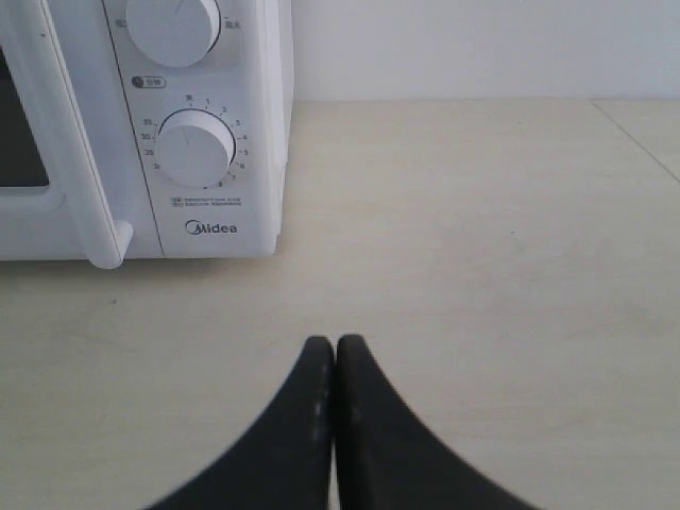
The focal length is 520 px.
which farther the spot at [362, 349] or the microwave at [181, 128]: The microwave at [181, 128]
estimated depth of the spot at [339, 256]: 16.4 inches
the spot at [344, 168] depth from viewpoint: 20.9 inches
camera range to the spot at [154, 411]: 11.9 inches
